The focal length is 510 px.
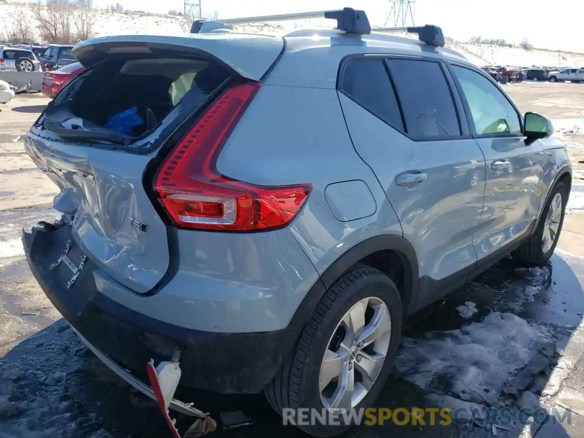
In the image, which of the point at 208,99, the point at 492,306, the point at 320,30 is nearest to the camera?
the point at 208,99

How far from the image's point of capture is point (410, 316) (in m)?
3.81

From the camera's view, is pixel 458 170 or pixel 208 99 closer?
pixel 208 99

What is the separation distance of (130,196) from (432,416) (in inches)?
76.0

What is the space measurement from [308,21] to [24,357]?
3.01 m

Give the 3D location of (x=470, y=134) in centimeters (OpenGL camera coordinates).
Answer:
(115, 55, -332)

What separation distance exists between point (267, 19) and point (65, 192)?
170 cm

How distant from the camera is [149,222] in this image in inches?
79.8

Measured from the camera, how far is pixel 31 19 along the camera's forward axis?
218 ft

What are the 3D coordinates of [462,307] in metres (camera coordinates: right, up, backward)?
(1.33, -0.69, -4.01)

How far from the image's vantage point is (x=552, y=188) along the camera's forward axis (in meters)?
4.60

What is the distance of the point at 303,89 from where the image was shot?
7.39 feet

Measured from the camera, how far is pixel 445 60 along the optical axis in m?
3.36

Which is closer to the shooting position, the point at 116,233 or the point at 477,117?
the point at 116,233

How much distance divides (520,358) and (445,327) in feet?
1.80

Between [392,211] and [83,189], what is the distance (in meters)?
1.48

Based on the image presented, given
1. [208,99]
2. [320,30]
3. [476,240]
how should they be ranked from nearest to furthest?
1. [208,99]
2. [320,30]
3. [476,240]

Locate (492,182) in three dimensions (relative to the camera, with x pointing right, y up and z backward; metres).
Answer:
(1.32, 0.24, -3.39)

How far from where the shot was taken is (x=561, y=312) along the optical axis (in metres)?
4.00

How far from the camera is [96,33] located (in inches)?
2542

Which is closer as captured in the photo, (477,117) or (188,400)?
(188,400)

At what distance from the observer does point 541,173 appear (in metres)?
4.24

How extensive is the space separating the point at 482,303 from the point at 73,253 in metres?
3.08
